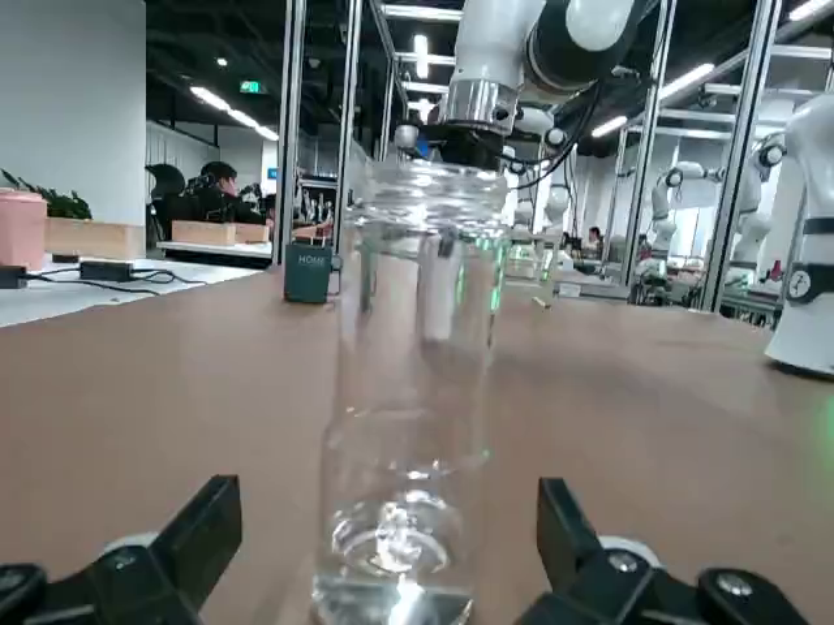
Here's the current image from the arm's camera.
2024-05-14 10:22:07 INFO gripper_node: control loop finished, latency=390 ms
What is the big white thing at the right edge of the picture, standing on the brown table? A robot arm
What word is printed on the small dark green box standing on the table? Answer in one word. HOME
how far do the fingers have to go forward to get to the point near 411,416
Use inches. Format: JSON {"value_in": 0.6}
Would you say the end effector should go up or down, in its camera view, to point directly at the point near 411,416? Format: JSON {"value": "up"}
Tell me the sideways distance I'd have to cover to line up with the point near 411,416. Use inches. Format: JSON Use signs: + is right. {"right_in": 0.2}
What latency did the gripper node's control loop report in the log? The log reported a latency of 390 ms.
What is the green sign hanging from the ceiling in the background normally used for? It is normally used to show people the way to an exit.
